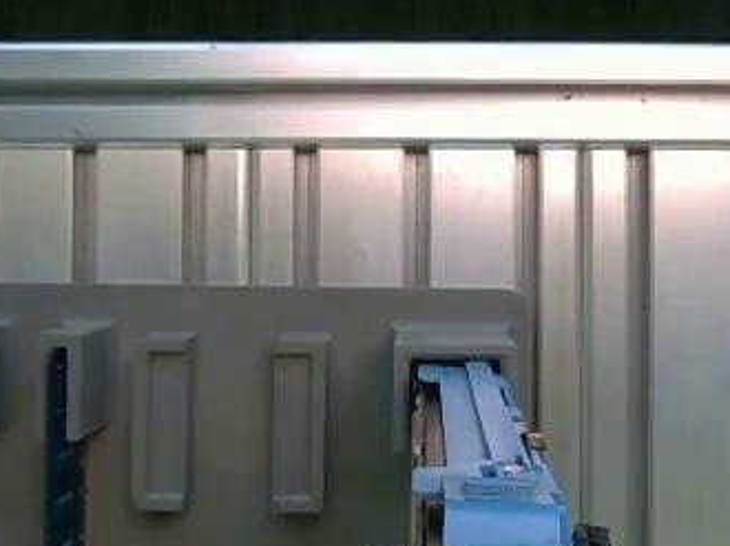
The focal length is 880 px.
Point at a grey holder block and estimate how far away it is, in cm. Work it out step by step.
Position in the image: (299, 352)
Edges: (296, 514), (300, 335)
Span in the image = sqrt((300 - 296)**2 + (514 - 335)**2) = 179 px
Physical span ~ 6.0 cm
Distance = focal length * physical span / span in the image = 880 * 6.0 / 179 = 29.5 cm
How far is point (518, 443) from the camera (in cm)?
17.8
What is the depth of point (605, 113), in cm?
31.4
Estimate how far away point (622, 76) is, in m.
0.31
